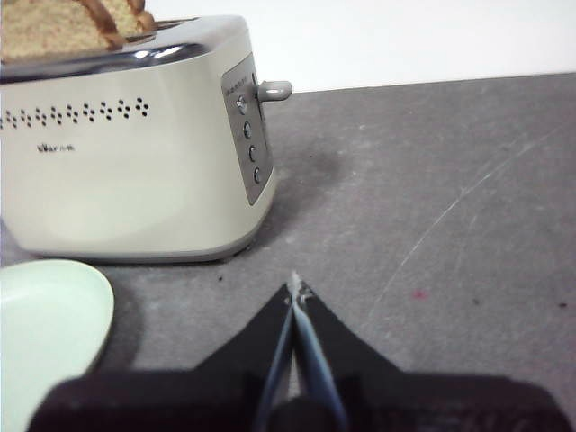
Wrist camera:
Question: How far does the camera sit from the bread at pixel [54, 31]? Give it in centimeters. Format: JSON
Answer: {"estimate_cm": 28.9}

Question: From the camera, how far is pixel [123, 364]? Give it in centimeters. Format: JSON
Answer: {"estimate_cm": 27.9}

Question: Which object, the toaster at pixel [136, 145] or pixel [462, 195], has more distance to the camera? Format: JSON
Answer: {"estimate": "pixel [462, 195]"}

